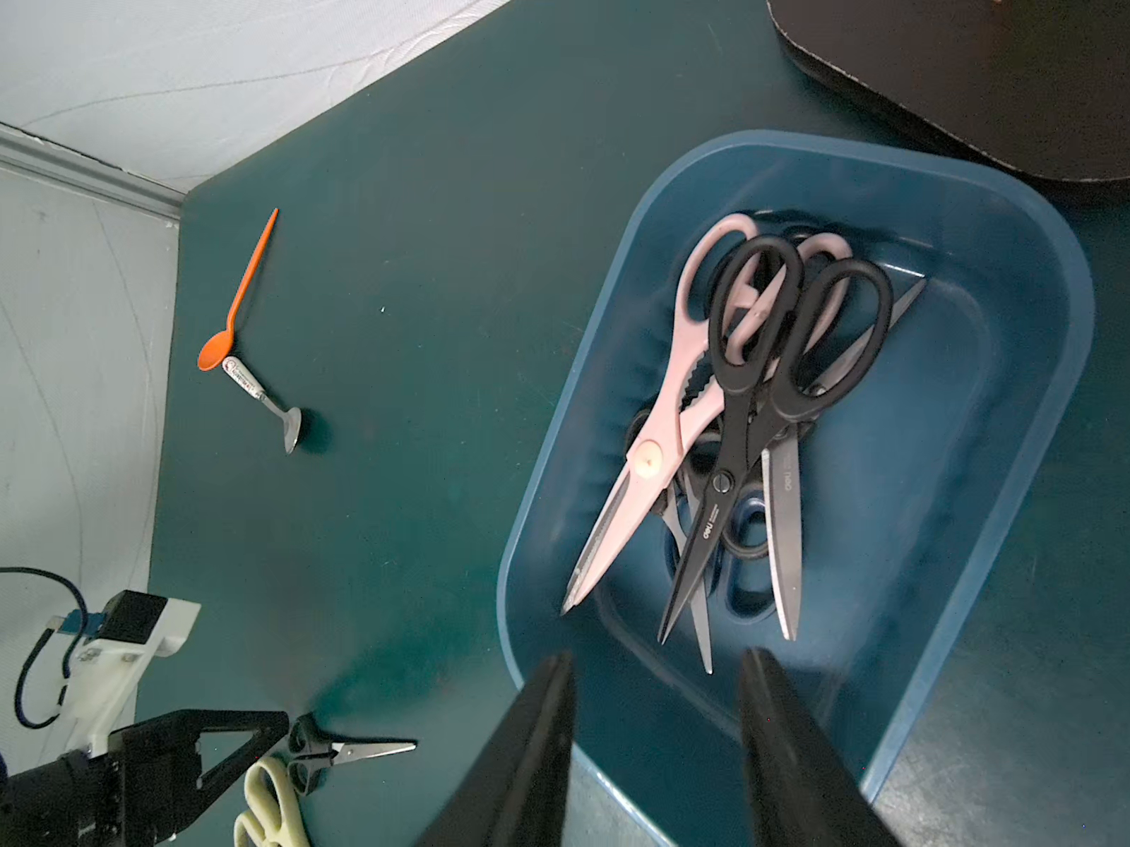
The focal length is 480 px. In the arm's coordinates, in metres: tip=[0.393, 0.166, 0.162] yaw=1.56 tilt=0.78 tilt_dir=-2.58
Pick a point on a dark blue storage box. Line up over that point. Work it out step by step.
Dark blue storage box: at (1051, 292)
Spot straight below the gripper: (774, 591)
Gap right in the picture ≈ 0.095 m
Gap up in the picture ≈ 0.095 m
Picture right, in the arm's axes = (cos(yaw), sin(yaw)) = (cos(1.56), sin(1.56)) = (0.011, 1.000)
Picture up, in the arm's axes = (-sin(yaw), cos(yaw)) = (-1.000, 0.011)
Move = gap right * picture right + gap up * picture up = 0.095 * (0.011, 1.000) + 0.095 * (-1.000, 0.011) = (-0.094, 0.096) m
New position = tip + move = (0.393, 0.166) + (-0.094, 0.096) = (0.299, 0.262) m
Length of the move = sqrt((-0.094)^2 + 0.096^2) = 0.134 m
Lined up before moving (within 0.02 m)? 0.134 >= 0.02, so no
